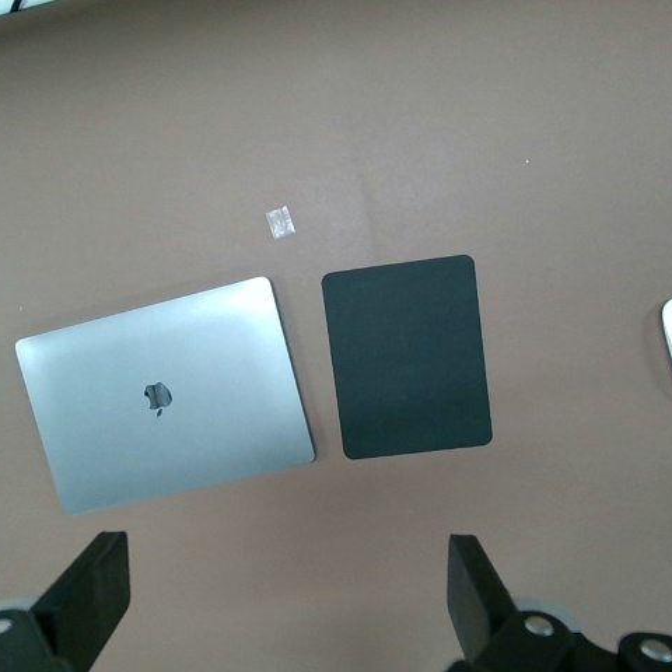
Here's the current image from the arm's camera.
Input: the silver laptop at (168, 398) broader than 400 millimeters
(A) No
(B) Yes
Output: (A) No
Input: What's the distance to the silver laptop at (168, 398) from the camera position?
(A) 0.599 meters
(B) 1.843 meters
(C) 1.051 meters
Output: (A) 0.599 meters
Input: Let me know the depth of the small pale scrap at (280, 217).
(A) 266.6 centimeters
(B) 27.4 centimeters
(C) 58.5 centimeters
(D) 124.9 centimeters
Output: (C) 58.5 centimeters
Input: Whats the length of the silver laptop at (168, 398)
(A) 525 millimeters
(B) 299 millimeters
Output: (B) 299 millimeters
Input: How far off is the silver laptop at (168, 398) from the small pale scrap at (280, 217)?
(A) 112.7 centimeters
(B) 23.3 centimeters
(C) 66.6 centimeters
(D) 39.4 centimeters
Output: (B) 23.3 centimeters
